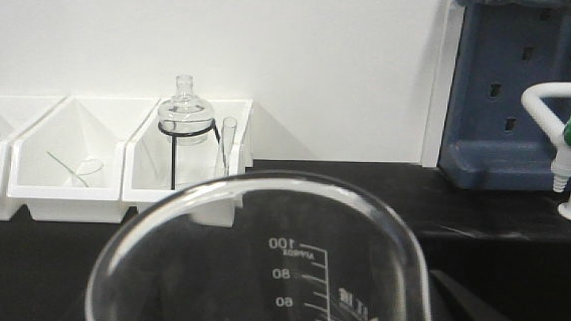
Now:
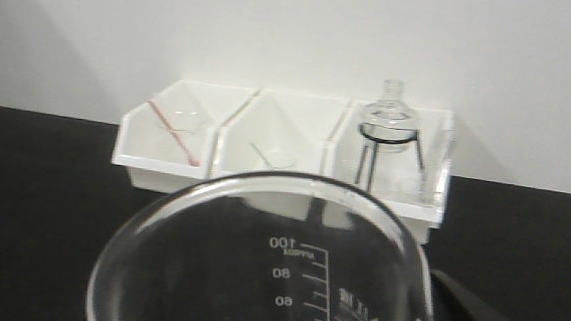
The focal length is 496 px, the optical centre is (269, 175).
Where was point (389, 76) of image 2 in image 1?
[189, 72]
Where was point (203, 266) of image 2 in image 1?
moved
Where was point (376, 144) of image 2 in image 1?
[175, 138]
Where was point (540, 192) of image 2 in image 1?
[336, 164]
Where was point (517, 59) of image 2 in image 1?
[295, 47]
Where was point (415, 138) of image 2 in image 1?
[212, 127]
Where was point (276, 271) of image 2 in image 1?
moved
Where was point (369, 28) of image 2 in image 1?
[160, 27]
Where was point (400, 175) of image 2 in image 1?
[203, 165]
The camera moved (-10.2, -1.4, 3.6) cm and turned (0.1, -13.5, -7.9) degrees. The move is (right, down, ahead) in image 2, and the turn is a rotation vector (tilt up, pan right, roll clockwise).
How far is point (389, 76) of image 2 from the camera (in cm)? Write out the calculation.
In image 1: (189, 72)
Lens distortion: small
Corrected for the turn = (189, 72) rotated by (-0.1, 13.5, 7.9) degrees = (321, 72)
Parallax in x = 321 - 389 = -68 px
Pixels from centre = 321 - 269 = 52 px
Depth = (focal length * move right - pixels from centre * move ahead) / parallax = (496 * (-10.2) - 52 * 3.6) / (-68) = (-5059.2 - 187.2) / (-68) = -5246.4 / (-68) = 77.2 cm
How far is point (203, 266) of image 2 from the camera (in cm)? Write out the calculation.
In image 1: it moved, so can't triangulate
Estimated depth ≈ 12.6 cm
